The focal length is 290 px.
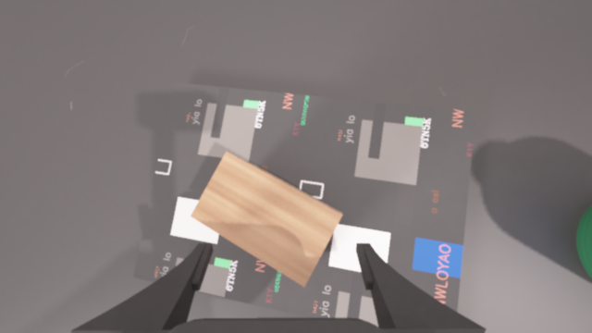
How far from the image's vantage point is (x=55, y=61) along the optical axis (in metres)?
0.24

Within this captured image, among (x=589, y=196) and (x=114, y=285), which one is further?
(x=114, y=285)

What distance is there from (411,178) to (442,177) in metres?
0.02

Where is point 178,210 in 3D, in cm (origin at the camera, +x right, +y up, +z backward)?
(-7.8, -2.9, -19.3)

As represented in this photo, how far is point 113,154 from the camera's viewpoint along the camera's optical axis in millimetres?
216

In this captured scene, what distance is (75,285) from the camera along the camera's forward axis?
20.7 centimetres

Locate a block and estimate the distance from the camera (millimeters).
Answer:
(266, 217), 130 millimeters

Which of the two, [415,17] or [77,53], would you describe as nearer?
[415,17]

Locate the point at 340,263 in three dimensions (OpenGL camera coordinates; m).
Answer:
(0.027, -0.057, -0.173)

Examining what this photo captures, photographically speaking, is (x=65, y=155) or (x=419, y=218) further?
(x=65, y=155)

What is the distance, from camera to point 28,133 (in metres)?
0.23

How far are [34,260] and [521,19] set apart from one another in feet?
1.22

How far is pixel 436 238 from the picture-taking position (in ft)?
0.55

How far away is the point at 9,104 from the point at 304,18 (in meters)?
0.25

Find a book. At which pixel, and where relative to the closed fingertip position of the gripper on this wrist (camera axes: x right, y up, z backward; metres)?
(332, 160), offset (0.028, 0.038, -0.058)

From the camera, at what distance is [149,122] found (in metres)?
0.21

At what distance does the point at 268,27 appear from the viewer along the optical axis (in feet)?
0.69

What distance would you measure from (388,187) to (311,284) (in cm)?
7.4

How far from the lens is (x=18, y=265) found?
0.707 feet
